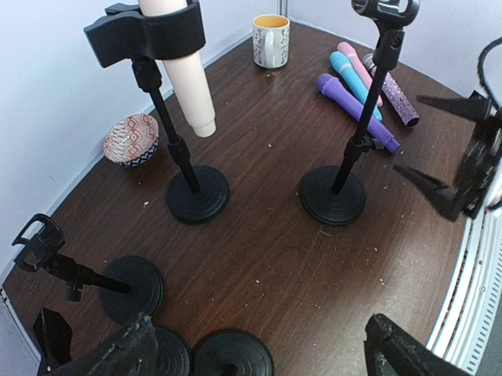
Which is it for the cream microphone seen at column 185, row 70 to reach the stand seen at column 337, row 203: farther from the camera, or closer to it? Farther.
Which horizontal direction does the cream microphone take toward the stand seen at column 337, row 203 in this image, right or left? Right.
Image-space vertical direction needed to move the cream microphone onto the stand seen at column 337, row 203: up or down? Down.
